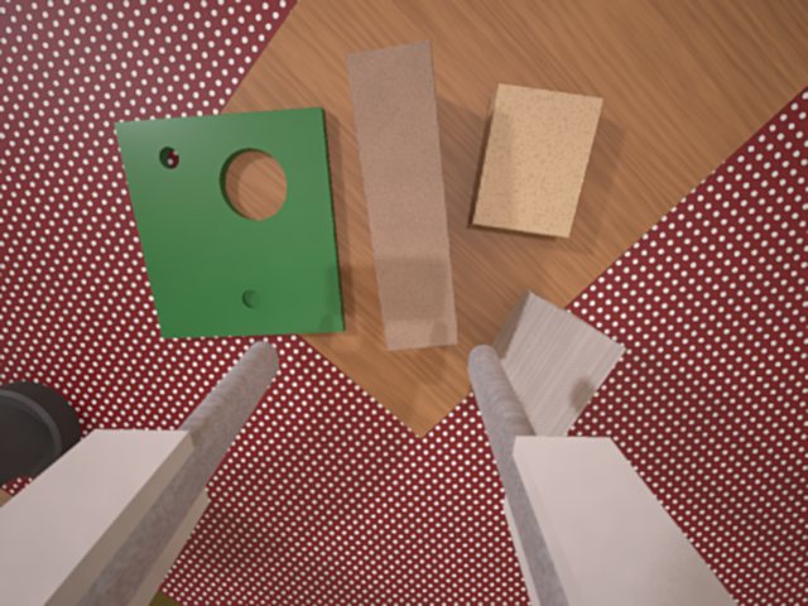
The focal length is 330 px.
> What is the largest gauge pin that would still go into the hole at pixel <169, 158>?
1.6 cm.
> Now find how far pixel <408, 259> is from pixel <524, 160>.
10.9 cm.
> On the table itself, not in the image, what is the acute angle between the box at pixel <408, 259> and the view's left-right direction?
83°.
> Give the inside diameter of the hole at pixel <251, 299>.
1.5 cm.
